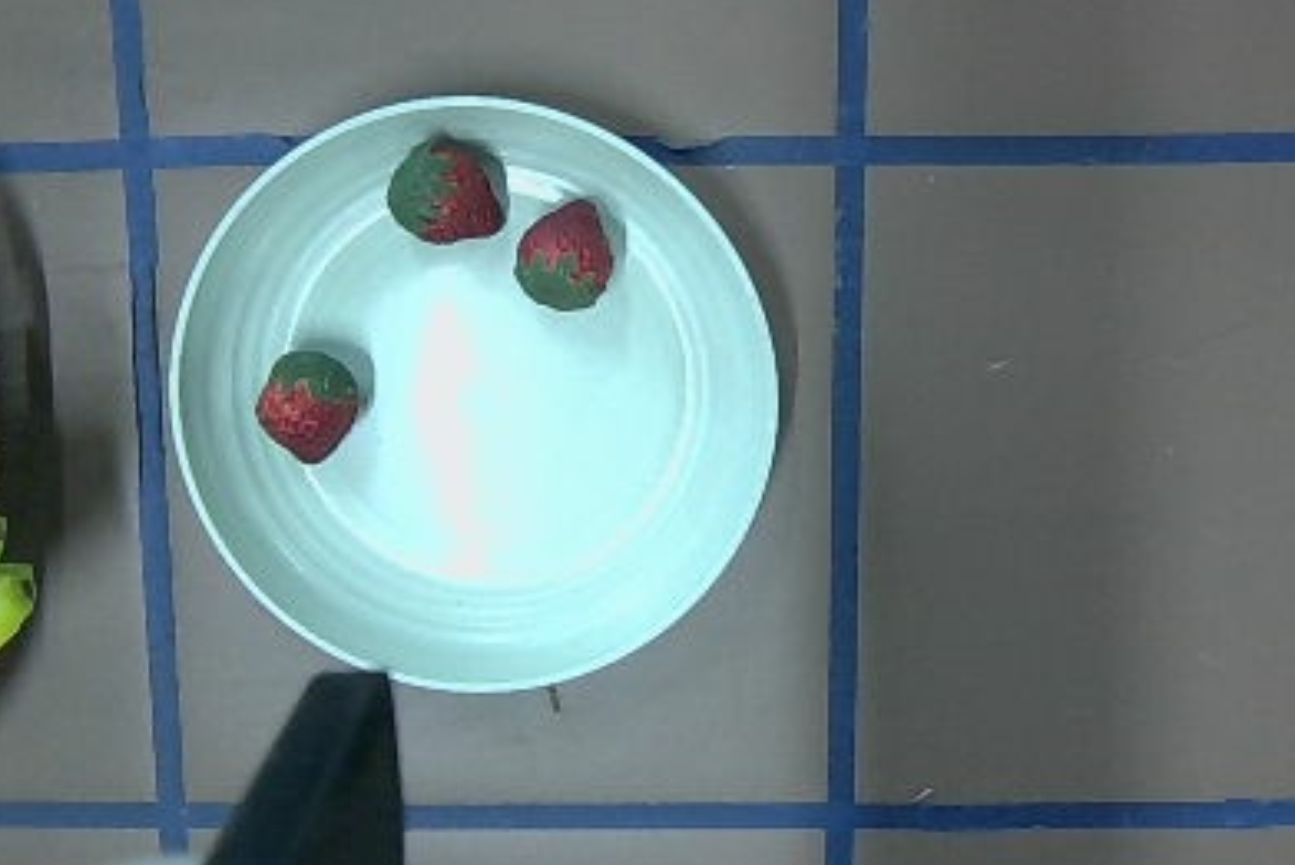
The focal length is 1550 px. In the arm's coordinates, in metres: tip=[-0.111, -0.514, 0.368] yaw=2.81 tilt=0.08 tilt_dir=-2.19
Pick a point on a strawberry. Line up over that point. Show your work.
Strawberry: pixel (564, 253)
Going straight down, the gripper lands at: (784, 295)
Gap right in the image ≈ -0.071 m
Gap up in the image ≈ 0.018 m
Image right, in the arm's axes = (cos(yaw), sin(yaw)) = (cos(2.81), sin(2.81)) = (-0.946, 0.326)
Image up, in the arm's axes = (-sin(yaw), cos(yaw)) = (-0.326, -0.946)
Move = gap right * image right + gap up * image up = -0.071 * (-0.946, 0.326) + 0.018 * (-0.326, -0.946) = (0.061, -0.040) m
Target = tip + move = (-0.111, -0.514) + (0.061, -0.040) = (-0.050, -0.554) m
Length of the move = sqrt(0.061^2 + (-0.040)^2) = 0.073 m
Lined up already (within 0.02 m)? 0.073 >= 0.02, so no
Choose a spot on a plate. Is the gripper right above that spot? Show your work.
Plate: pixel (541, 492)
Going straight down, the gripper lands at: (784, 295)
Gap right in the image ≈ -0.084 m
Gap up in the image ≈ -0.065 m
Image right, in the arm's axes = (cos(yaw), sin(yaw)) = (cos(2.81), sin(2.81)) = (-0.946, 0.326)
Image up, in the arm's axes = (-sin(yaw), cos(yaw)) = (-0.326, -0.946)
Move = gap right * image right + gap up * image up = -0.084 * (-0.946, 0.326) + (-0.065) * (-0.326, -0.946) = (0.101, 0.034) m
Target = tip + move = (-0.111, -0.514) + (0.101, 0.034) = (-0.010, -0.480) m
Length of the move = sqrt(0.101^2 + 0.034^2) = 0.107 m
Lined up (within 0.02 m)? 0.107 >= 0.02, so no
